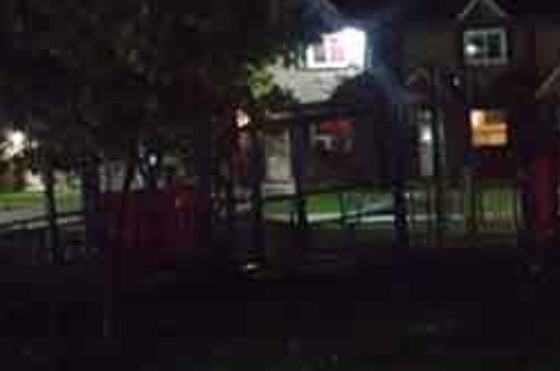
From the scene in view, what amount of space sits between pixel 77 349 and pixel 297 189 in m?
7.73

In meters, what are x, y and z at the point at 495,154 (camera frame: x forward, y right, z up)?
(50.14, 7.85, 1.16)

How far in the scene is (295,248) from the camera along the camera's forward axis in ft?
75.7

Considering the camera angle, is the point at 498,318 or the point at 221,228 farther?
the point at 221,228

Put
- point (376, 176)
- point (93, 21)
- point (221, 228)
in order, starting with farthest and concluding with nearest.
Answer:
point (376, 176)
point (221, 228)
point (93, 21)

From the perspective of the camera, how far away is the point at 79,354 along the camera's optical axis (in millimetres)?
15138

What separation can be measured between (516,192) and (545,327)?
962cm

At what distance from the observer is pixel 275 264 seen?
21352 millimetres

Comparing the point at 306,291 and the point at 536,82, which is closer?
the point at 306,291

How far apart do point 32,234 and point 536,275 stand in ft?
47.3

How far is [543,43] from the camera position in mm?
53374

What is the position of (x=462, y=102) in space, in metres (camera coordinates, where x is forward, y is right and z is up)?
(29.13, 3.84, 1.76)

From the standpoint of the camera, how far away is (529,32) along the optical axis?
176ft

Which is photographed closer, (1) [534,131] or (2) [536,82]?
(1) [534,131]

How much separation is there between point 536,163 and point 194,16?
7904mm

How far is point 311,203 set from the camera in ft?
133

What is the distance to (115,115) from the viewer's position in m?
14.5

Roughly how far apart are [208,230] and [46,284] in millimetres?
2856

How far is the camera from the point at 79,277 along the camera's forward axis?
22.0 meters

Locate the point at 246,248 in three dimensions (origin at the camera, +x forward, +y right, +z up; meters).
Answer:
(25.15, -0.60, -1.14)

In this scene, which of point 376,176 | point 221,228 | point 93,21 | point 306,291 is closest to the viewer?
point 93,21

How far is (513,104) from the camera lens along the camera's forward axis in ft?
149

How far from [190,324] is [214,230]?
739 cm
